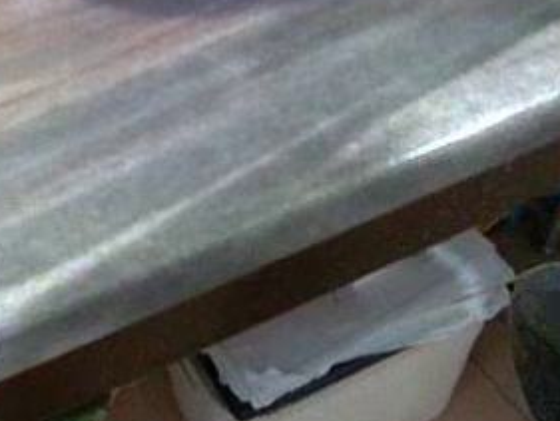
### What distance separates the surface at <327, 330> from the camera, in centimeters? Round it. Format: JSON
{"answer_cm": 75}

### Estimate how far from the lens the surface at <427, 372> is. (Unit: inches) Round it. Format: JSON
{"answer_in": 33}

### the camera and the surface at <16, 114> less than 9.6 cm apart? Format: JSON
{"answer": false}

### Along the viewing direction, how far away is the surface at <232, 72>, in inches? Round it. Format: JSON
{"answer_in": 9}

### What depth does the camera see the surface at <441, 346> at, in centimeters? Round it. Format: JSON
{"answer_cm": 81}

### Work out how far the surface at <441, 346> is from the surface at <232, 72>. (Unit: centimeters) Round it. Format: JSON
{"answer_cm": 62}

